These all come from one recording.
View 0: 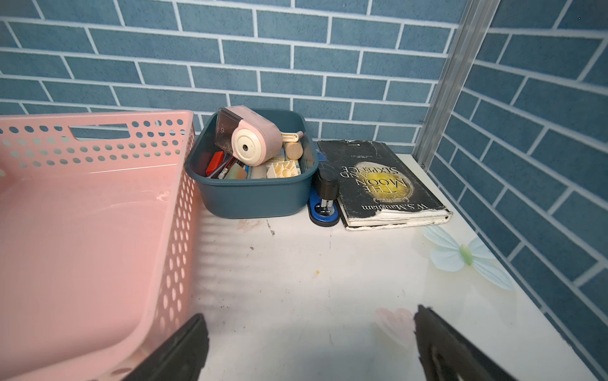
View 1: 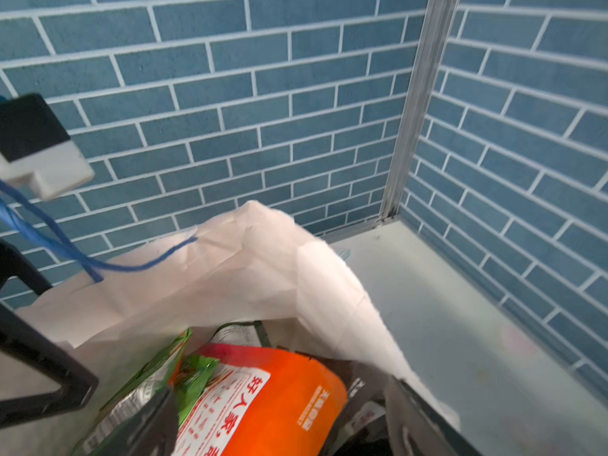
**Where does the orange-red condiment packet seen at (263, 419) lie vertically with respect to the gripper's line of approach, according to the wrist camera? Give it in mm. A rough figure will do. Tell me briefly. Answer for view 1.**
Around 87 mm down, I think.

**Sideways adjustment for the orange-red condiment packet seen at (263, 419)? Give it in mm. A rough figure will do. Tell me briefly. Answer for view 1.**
8 mm left.

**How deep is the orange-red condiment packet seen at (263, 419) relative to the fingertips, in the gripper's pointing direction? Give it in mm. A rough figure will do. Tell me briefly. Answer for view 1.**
44 mm more.

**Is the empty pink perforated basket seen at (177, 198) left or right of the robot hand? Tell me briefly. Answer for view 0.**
I'd say left.

